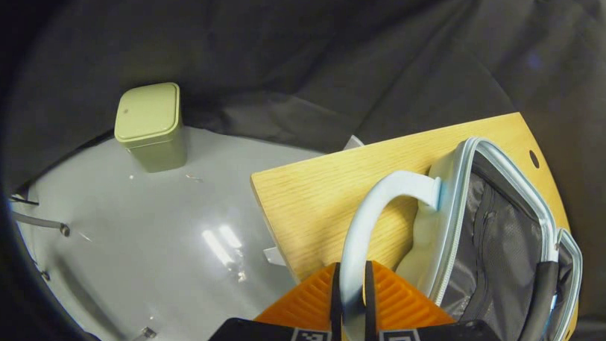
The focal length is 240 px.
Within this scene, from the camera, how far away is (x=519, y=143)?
15.54 inches

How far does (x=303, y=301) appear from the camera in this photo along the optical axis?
0.093 m

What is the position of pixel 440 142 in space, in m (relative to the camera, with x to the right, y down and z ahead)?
(0.158, -0.039, 0.243)

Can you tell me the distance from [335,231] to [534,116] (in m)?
0.745

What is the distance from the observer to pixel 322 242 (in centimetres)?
15.6

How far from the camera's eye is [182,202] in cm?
73.3

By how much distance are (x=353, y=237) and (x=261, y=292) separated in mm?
709

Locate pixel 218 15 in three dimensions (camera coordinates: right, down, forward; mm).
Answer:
(-189, -331, 350)

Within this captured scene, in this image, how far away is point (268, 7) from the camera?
37.0 cm

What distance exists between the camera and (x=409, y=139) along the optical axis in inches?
9.00

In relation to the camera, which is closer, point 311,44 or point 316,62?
point 311,44

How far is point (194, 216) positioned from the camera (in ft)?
2.383

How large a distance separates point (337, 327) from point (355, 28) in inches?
26.68

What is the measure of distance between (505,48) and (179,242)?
48.38 inches

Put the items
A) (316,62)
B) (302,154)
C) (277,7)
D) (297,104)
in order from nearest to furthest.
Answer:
(277,7)
(316,62)
(297,104)
(302,154)

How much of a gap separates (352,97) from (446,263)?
77.7 centimetres

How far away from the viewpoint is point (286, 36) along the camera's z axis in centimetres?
47.6

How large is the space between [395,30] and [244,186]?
2.446ft

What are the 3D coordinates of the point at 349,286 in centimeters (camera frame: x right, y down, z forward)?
(2.0, 6.5, 10.4)

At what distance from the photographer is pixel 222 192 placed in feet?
2.560

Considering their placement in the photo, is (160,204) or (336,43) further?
(160,204)

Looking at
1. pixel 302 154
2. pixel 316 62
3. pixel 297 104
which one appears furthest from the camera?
pixel 302 154

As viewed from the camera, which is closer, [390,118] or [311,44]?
[311,44]
